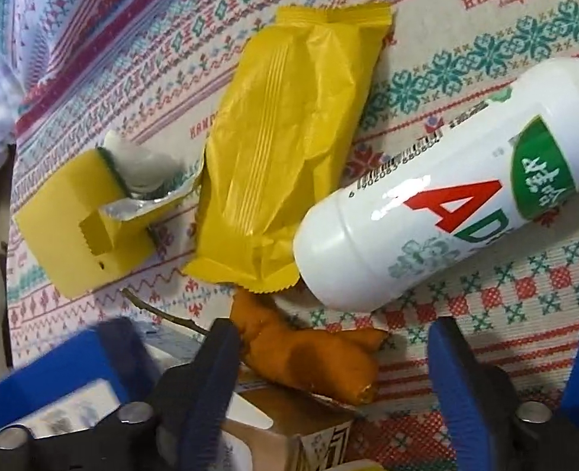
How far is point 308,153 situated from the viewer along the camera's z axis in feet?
0.423

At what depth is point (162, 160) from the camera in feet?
0.613

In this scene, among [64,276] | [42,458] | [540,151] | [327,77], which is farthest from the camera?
[64,276]

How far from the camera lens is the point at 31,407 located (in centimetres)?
10.4

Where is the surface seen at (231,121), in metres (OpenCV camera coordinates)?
(-0.022, -0.042, 0.142)

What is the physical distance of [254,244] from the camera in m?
0.141

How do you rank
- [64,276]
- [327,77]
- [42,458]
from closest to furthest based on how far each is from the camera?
[42,458] → [327,77] → [64,276]

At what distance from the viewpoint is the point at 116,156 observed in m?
0.178

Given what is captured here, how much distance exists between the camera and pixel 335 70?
12.6 cm

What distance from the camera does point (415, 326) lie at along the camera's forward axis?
0.426ft

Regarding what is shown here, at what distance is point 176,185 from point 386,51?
4.52 inches

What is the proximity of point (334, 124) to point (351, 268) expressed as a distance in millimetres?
49

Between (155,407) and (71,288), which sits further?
(71,288)

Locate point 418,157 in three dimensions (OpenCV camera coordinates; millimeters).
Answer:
(35, -21, 102)

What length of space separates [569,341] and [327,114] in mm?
112

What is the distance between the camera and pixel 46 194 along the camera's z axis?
6.38 inches

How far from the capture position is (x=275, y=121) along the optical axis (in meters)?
0.135

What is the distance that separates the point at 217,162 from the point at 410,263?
8.2cm

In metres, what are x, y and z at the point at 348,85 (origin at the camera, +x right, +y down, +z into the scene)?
(0.019, -0.050, 0.124)

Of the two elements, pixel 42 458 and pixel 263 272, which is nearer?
pixel 42 458

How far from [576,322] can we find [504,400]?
5.5 centimetres

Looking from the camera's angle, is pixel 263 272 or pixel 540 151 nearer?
pixel 540 151
